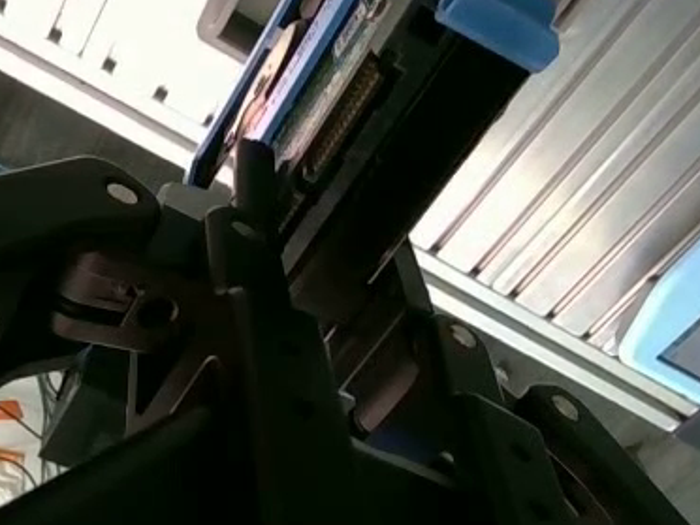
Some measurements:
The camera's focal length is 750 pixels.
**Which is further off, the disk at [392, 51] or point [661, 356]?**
point [661, 356]

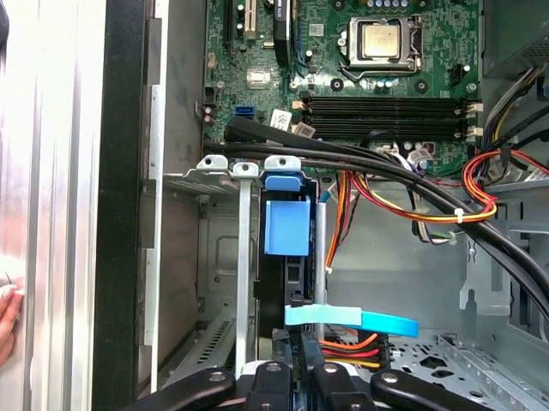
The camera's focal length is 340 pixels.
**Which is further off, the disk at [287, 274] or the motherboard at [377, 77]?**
the motherboard

